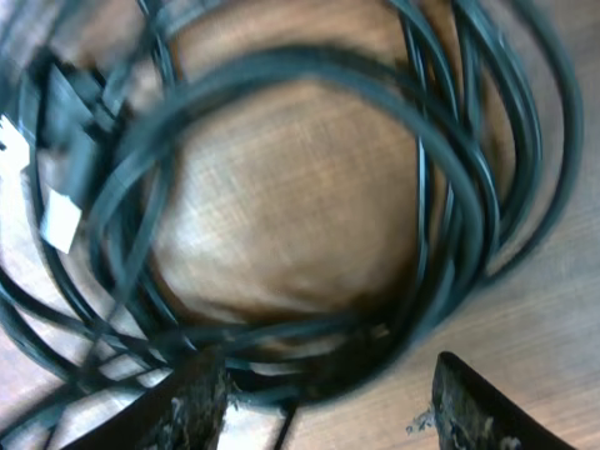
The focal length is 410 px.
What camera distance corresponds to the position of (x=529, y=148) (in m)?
0.10

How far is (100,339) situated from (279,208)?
2.53 inches

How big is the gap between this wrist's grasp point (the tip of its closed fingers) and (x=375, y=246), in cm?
3.6

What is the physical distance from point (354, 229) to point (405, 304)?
0.03 meters

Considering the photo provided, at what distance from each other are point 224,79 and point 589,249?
4.46 inches

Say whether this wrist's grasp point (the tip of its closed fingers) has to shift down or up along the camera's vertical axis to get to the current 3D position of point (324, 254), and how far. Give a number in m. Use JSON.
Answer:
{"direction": "up", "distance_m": 0.026}

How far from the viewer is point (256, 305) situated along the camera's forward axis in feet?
0.39

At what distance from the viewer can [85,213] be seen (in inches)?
4.17

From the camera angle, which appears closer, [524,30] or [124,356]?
[524,30]

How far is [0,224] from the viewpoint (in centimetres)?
10.9

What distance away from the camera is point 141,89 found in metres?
0.10

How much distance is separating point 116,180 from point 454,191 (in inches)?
3.30

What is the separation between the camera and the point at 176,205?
108 mm

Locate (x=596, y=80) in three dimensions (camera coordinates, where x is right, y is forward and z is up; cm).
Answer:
(7.6, 9.7, 3.7)

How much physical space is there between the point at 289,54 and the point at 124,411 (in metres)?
0.08

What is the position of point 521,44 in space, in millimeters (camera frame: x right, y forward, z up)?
(54, 94, 44)

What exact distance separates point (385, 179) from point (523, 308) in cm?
6.2

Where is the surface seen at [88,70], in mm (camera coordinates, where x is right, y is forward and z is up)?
(-48, 96, 35)

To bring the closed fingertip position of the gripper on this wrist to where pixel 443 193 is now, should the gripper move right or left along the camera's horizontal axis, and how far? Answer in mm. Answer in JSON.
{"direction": "right", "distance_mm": 30}

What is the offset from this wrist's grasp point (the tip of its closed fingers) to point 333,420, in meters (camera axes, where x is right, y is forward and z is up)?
(0.004, 0.040, -0.032)

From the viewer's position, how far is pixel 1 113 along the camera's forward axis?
0.10 m

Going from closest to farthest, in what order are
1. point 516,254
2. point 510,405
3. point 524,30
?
point 510,405 < point 524,30 < point 516,254

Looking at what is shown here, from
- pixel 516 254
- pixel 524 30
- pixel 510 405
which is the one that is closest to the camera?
pixel 510 405

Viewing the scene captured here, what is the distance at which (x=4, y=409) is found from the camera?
0.427 ft

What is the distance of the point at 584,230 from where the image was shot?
0.11 metres

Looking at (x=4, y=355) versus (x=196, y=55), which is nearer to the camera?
(x=196, y=55)
